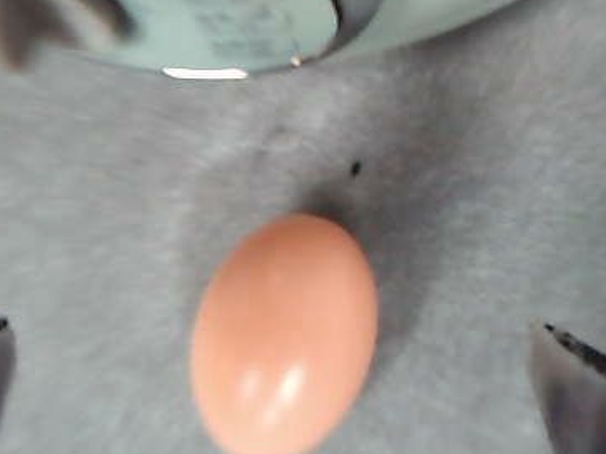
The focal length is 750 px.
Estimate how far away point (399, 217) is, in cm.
20.2
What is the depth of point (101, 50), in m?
0.15
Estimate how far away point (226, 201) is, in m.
0.21
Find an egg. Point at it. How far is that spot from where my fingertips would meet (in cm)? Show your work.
Where the fingertips would meet: at (288, 340), depth ≈ 13.4 cm
Egg: at (282, 334), depth ≈ 16.8 cm
Forward = object depth - fingertip depth = 16.8 - 13.4 = 3.4 cm
Right of the fingertips ≈ -0.1 cm
Down from the fingertips ≈ 0.5 cm
Straight-line distance = √(forward² + right² + down²) = √(3.4² + (-0.1)² + 0.5²) = 3.4 cm
